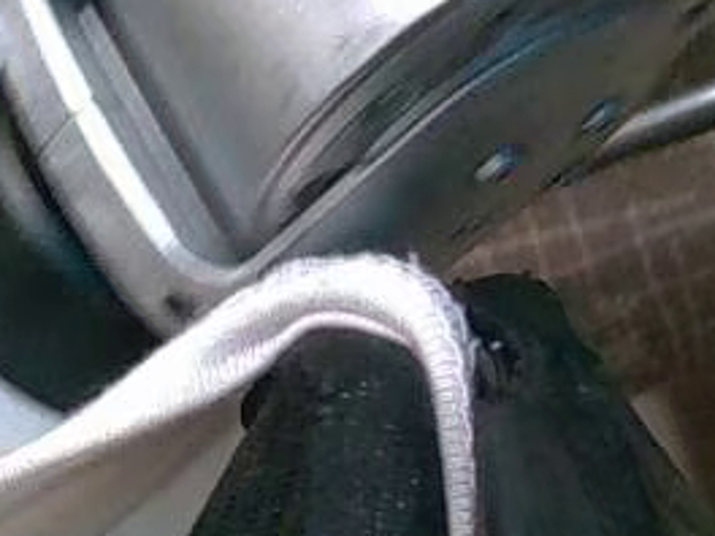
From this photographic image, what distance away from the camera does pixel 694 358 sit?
2.340ft

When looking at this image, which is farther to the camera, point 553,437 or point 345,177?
point 345,177

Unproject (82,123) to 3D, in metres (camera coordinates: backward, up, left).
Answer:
(-0.104, 0.014, 0.026)

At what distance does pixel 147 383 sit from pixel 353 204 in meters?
0.024

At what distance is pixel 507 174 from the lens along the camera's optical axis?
0.119 meters

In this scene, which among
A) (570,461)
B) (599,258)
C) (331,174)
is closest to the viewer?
(570,461)

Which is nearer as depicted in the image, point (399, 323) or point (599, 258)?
point (399, 323)

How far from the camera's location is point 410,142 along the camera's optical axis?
9.7 cm

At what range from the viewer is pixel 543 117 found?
110mm

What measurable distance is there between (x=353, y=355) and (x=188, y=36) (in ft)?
0.117

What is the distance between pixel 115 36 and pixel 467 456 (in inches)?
2.27

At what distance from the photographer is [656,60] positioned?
0.118 meters

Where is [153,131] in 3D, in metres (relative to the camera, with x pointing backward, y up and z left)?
(-0.105, 0.013, 0.020)

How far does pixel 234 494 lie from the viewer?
69 millimetres

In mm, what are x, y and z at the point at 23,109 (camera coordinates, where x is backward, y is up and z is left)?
(-111, 16, 34)

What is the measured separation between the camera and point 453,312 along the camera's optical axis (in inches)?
3.10

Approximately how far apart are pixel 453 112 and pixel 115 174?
1.27 inches

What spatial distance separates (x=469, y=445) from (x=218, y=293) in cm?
3.8

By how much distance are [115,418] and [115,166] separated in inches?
0.92

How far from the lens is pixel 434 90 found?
9.4cm

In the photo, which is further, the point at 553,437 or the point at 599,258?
the point at 599,258

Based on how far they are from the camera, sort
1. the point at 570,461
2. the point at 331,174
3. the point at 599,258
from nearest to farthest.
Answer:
the point at 570,461, the point at 331,174, the point at 599,258

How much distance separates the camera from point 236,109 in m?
0.093
